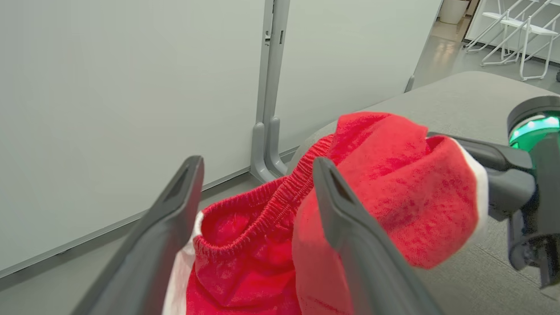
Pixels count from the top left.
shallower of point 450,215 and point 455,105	point 450,215
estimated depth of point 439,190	0.15 metres
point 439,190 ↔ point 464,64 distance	3.46 metres
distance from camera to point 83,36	0.43 metres
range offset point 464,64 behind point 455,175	2.80 metres
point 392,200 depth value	0.14 metres
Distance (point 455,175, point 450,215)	0.02 metres
